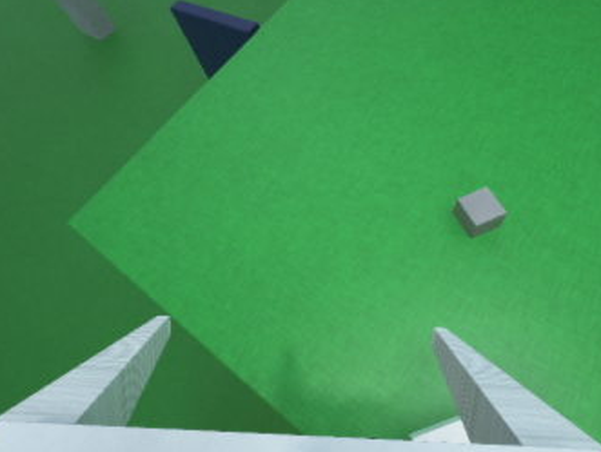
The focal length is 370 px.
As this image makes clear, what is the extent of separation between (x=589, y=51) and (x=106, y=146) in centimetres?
187.4

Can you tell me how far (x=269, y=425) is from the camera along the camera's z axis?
1137mm

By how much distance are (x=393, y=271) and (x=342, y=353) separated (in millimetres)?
91

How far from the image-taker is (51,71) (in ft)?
7.07

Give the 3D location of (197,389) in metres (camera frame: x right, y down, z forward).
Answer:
(-0.320, 0.495, 1.219)

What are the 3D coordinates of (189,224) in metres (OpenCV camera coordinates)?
(-0.133, -0.004, 0.450)

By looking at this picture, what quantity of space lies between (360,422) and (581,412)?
0.17 meters

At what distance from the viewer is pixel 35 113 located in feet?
6.57

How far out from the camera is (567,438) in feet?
0.33

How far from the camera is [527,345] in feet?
1.08

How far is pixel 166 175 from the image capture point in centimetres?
49.1

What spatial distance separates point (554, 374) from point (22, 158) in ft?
7.47

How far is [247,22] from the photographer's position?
129.9 cm

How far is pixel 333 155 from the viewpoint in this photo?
1.476ft

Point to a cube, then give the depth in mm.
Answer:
(478, 213), 350 mm
